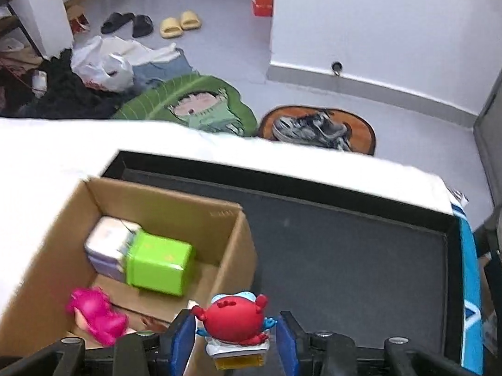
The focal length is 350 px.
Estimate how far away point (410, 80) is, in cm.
115.9
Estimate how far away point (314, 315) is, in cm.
31.8
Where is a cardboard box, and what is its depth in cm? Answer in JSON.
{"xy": [37, 319], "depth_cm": 25.8}
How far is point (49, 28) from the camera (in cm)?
134.2
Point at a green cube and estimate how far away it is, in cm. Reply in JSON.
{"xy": [158, 263], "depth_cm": 29.2}
